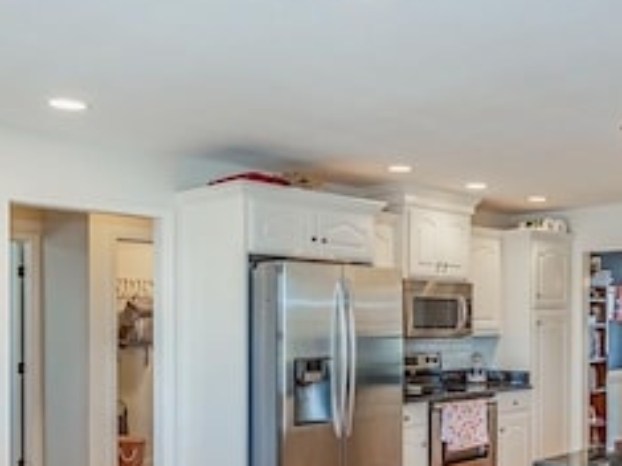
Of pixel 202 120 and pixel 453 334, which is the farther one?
pixel 453 334

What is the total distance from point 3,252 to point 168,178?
0.97m

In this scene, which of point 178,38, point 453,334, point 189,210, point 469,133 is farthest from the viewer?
point 453,334

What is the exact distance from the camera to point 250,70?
3.19 meters

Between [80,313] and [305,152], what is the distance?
6.77ft

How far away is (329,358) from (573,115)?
1817 millimetres

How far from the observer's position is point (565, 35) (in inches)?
101

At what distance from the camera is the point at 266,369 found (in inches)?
167

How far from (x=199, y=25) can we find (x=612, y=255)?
17.4 feet

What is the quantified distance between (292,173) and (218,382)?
140cm

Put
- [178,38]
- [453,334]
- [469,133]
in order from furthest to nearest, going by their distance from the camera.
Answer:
[453,334]
[469,133]
[178,38]

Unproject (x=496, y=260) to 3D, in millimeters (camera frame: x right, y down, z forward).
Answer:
(1484, 218, 6230)

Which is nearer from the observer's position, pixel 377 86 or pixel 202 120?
pixel 377 86

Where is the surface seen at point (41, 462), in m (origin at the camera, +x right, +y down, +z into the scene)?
(-1.86, 1.66, 6.04)

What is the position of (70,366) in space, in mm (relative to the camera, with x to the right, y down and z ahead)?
(-1555, 925, 5734)

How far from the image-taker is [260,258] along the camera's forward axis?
4458 millimetres

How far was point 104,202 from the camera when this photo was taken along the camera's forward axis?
15.1 ft

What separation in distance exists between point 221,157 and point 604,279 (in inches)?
146

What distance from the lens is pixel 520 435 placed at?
5.81 metres

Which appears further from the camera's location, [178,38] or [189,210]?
[189,210]

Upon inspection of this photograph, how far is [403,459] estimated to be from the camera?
4.92 meters

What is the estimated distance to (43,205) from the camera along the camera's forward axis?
14.6 feet

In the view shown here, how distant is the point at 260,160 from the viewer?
494 centimetres
